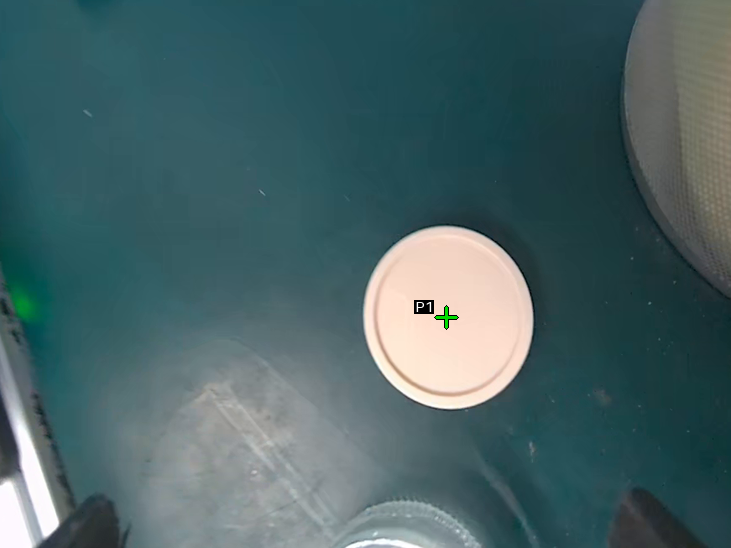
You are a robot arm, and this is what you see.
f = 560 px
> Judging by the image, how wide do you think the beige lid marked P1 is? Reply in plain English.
It measures about 80mm.
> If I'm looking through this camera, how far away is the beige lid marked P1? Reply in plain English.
Roughly 271mm.
